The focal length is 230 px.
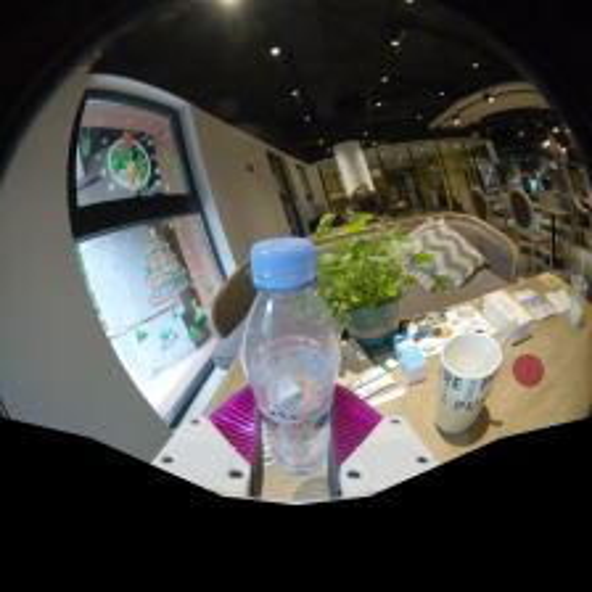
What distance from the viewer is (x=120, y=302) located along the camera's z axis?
823 millimetres

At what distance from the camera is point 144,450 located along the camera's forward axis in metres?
0.55

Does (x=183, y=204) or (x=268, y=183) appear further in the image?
(x=268, y=183)

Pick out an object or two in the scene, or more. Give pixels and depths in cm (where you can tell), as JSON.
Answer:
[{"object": "potted green plant", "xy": [368, 276], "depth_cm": 42.0}, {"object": "wooden table", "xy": [543, 397]}, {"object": "red disc", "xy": [532, 371]}, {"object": "clear plastic water bottle", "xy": [289, 350]}, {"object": "white paper cup", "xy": [469, 381], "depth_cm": 18.6}]

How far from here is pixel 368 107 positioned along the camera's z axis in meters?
2.96

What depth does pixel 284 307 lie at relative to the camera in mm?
91

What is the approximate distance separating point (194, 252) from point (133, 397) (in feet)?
3.61

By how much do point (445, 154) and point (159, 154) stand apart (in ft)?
21.99

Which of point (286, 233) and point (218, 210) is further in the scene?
point (286, 233)

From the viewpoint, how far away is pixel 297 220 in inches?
176.74

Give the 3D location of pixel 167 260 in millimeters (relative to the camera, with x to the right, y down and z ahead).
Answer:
(-771, -205, 1209)

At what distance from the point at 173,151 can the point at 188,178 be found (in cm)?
27.1

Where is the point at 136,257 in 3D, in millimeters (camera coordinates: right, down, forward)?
(-828, -190, 960)

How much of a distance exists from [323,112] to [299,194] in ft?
6.35

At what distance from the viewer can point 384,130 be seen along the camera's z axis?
4349 mm

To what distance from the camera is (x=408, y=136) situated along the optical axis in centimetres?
427.1

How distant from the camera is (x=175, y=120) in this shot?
1245mm

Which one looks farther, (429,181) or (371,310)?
(429,181)
